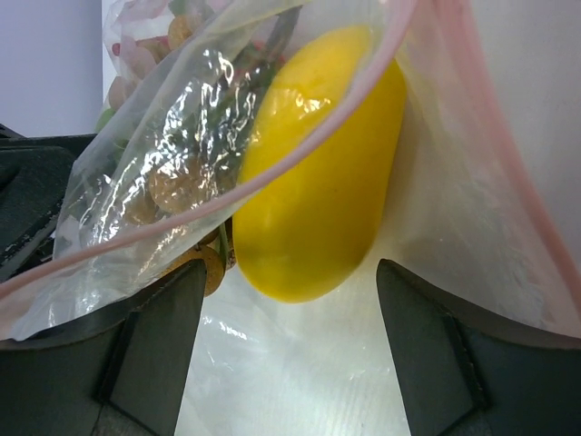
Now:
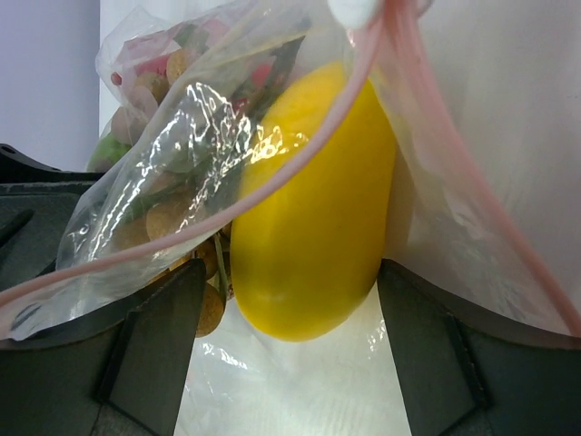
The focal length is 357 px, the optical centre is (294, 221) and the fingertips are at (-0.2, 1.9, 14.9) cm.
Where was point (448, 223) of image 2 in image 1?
[464, 189]
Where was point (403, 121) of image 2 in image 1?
[430, 81]
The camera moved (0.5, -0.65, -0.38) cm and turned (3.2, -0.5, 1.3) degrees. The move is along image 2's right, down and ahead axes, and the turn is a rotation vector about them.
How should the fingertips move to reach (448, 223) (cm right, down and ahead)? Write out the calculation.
Same point in image 1: (464, 189)
Lens distortion: small
With the camera's turn undone = (464, 189) rotated by (-3.2, 0.5, -1.3) degrees = (467, 205)
Disparity in x = 467 - 448 = 19 px
Pixels from centre = 467 - 294 = 173 px
Depth = (focal length · move right - pixels from centre · move ahead) / disparity = (357 · 0.5 - 173 · (-0.38)) / 19 = (178.5 - (-65.74)) / 19 = 244.24 / 19 = 12.9 cm
Right of the camera = (x - centre x) · depth / focal length = (448 - 294) · 12.9 / 357 = 5.6 cm
Down from the camera = (y - centre y) · depth / focal length = (223 - 221) · 12.9 / 357 = 0.1 cm
From the fingertips = (right, down, depth) - fingertips = (5.6, 0.1, 12.9) - (-0.2, 1.9, 14.9) = (5.8, -1.8, -2.0) cm
Between the fingers? no
